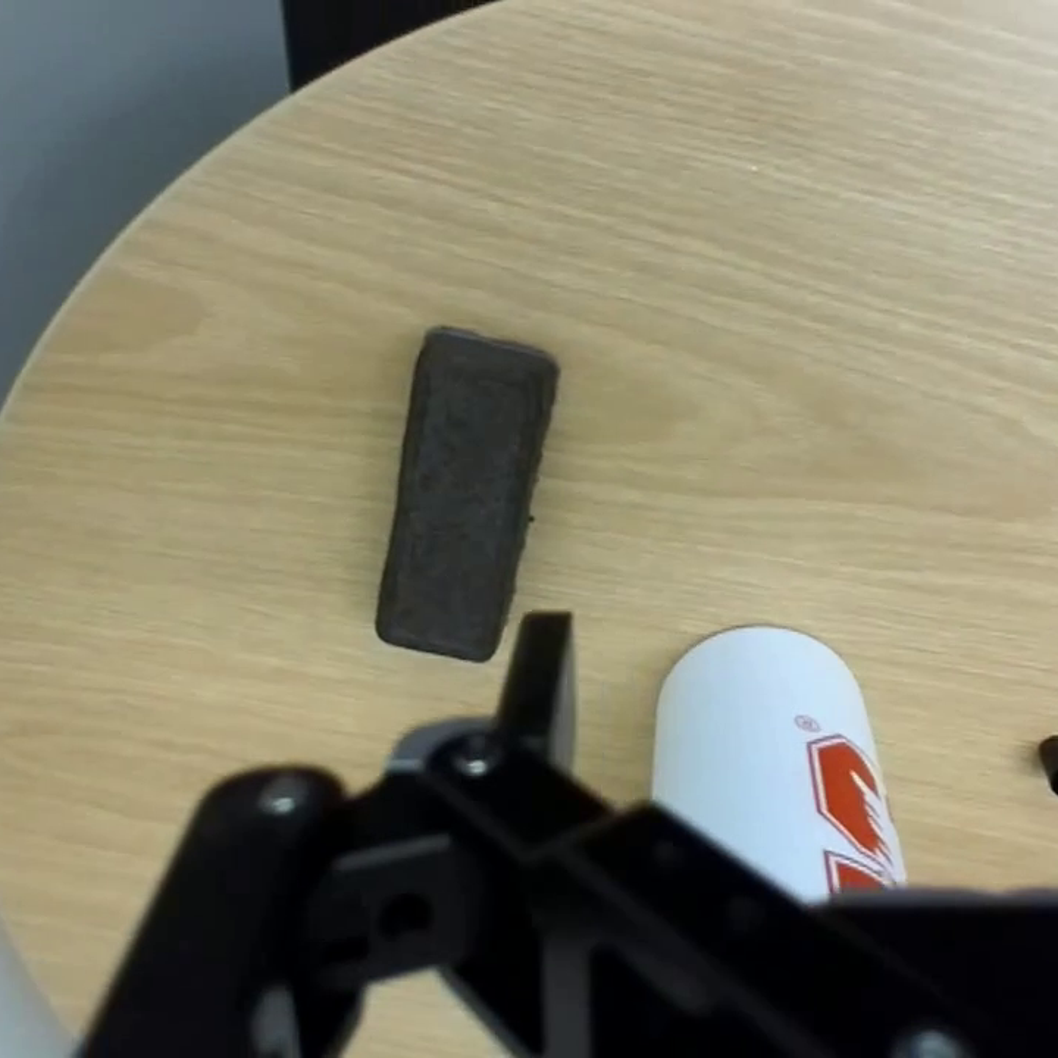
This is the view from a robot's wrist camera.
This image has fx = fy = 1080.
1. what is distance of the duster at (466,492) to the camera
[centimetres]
Maybe 40.5 centimetres.
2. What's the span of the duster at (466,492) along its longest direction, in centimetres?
12.9 centimetres end to end.
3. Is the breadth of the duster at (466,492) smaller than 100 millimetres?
yes
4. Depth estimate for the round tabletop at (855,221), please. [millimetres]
The camera is 387 millimetres from the round tabletop at (855,221).
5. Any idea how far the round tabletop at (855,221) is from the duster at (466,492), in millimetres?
Roughly 174 millimetres in a straight line.
